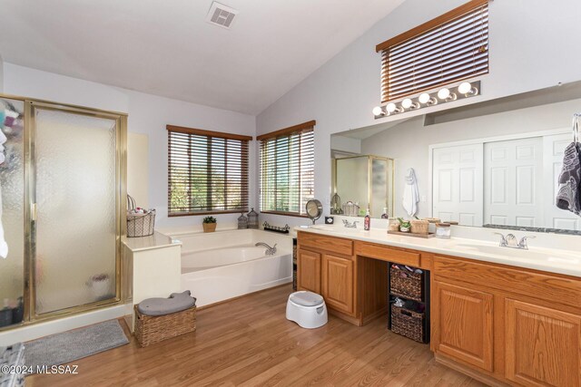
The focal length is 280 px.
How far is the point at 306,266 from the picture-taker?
3070mm

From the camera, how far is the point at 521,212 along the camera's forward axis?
2.07 meters

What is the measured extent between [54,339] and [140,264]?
0.94 meters

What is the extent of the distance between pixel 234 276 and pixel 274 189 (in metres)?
1.66

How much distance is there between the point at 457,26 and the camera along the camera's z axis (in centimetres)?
243

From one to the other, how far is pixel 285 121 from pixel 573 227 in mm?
3352

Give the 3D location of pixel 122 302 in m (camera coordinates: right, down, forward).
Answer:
(-1.69, 1.10, 2.81)

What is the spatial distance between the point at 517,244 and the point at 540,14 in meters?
1.67

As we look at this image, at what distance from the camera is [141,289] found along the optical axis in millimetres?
2467

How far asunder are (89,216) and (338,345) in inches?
101

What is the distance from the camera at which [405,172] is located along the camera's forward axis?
8.89ft

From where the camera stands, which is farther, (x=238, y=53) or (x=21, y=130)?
(x=238, y=53)

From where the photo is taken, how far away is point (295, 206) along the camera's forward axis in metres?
4.12

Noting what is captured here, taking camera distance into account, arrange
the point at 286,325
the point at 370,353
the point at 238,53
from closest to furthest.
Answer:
the point at 370,353
the point at 286,325
the point at 238,53

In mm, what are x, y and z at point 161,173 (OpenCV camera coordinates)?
(-1801, -278, 3896)

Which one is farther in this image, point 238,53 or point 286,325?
point 238,53

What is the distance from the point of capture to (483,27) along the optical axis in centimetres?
227

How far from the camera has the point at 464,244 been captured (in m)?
2.18

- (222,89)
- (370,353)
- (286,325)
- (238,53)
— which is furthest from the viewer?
(222,89)

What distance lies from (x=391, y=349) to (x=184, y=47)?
346 cm

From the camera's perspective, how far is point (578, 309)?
1.45 m

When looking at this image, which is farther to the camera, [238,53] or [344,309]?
[238,53]

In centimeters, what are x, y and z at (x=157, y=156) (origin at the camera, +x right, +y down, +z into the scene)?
(-183, -51, 386)
